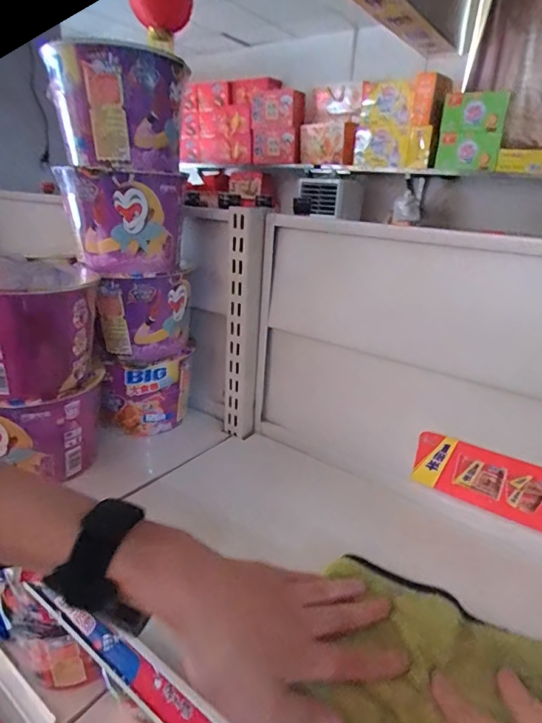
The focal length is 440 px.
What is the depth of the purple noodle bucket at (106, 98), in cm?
41.4
